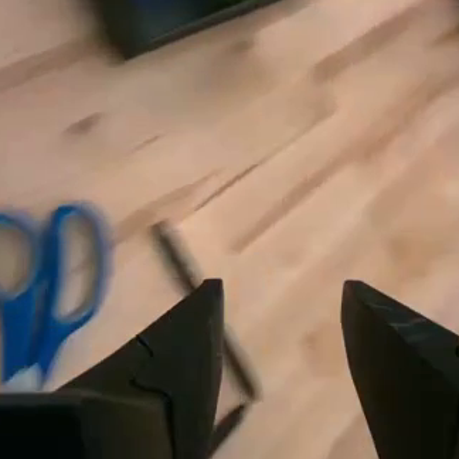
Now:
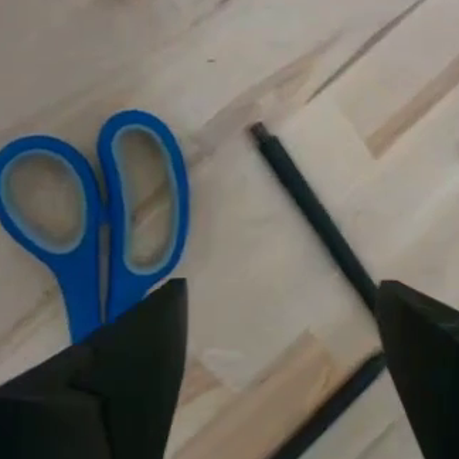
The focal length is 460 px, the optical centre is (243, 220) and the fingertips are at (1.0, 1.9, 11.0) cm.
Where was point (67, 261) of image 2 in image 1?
[11, 305]
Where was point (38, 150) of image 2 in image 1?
[4, 222]
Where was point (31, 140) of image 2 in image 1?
[0, 215]
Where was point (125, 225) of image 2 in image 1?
[59, 283]
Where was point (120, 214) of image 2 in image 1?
[57, 274]
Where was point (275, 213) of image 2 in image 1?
[166, 287]
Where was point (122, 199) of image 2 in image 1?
[60, 264]
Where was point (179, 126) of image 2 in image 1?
[105, 219]
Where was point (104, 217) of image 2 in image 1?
[45, 275]
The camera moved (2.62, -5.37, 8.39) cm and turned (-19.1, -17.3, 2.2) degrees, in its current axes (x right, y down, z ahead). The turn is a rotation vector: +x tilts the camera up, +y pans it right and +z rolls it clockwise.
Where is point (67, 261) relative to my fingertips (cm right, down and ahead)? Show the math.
Match in image 1: (11, 305)
Lens distortion: small
Corrected for the turn = (11, 305) rotated by (19.1, 17.3, -2.2) degrees = (168, 154)
Parallax in y = 154 − 261 = -107 px
Pixels from centre = 154 − 220 = -66 px
Depth = (focal length × move down − pixels from centre × move ahead) ÷ parallax = (460 × (-5.37) − (-66) × 8.39) ÷ (-107) = (-2470.2 − (-553.74)) ÷ (-107) = -1916.46 ÷ (-107) = 17.9 cm
Right of the camera = (x − centre x) × depth ÷ focal length = (67 − 243) × 17.9 ÷ 460 = -6.8 cm
Down from the camera = (y − centre y) × depth ÷ focal length = (261 − 220) × 17.9 ÷ 460 = 1.6 cm
From the fingertips = (right, down, depth) − fingertips = (-6.8, 1.6, 17.9) − (1.0, 1.9, 11.0) = (-7.8, -0.3, 6.9) cm
If I closed now, would that point be between the fingertips? no
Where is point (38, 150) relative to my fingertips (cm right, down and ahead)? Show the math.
Match in image 1: (4, 222)
Lens distortion: small
Corrected for the turn = (4, 222) rotated by (19.1, 17.3, -2.2) degrees = (152, 76)
Parallax in x = 152 − 38 = 114 px
Pixels from centre = 152 − 243 = -91 px
Depth = (focal length × move right − pixels from centre × move ahead) ÷ parallax = (460 × 2.62 − (-91) × 8.39) ÷ 114 = (1205.2 − (-763.49)) ÷ 114 = 1968.69 ÷ 114 = 17.3 cm
Right of the camera = (x − centre x) × depth ÷ focal length = (38 − 243) × 17.3 ÷ 460 = -7.7 cm
Down from the camera = (y − centre y) × depth ÷ focal length = (150 − 220) × 17.3 ÷ 460 = -2.6 cm
From the fingertips = (right, down, depth) − fingertips = (-7.7, -2.6, 17.3) − (1.0, 1.9, 11.0) = (-8.7, -4.5, 6.3) cm
If I closed now, would that point be between the fingertips? no
